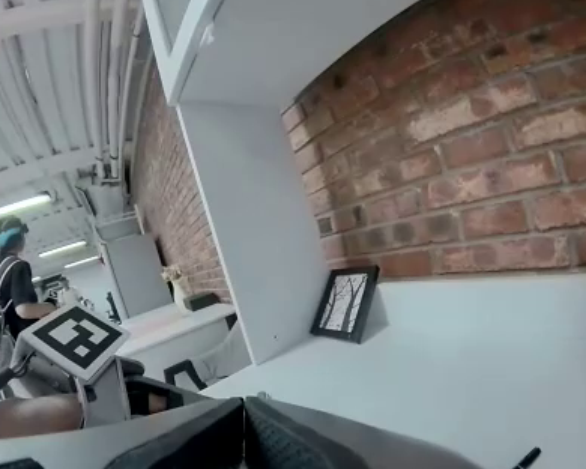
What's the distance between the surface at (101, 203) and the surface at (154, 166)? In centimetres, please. Straight line: 217.9 cm.
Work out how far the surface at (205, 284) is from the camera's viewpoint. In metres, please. Maybe 1.369 m.
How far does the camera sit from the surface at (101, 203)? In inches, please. Roughly 113.5 in.
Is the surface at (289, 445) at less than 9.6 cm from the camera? yes
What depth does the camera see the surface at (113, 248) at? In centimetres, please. Approximately 181.1 cm.
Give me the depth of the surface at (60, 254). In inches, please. 112.6 in.
